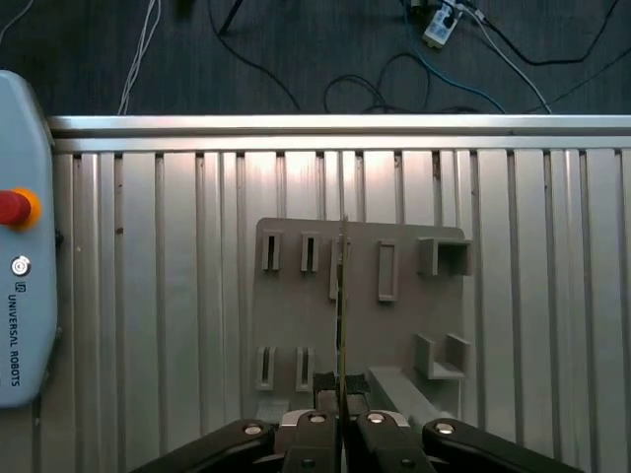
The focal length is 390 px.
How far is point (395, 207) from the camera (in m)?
0.40
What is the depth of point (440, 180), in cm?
40.4
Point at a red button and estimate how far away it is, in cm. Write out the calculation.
Location: (14, 204)
Edge pixels: (15, 192), (15, 225)
Size in pixels = 225 - 192 = 33 px
Real size ≈ 2.7 cm
Depth = focal length × real size / size in pixels = 390 × 2.7 / 33 = 31.9 cm
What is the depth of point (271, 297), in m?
0.38
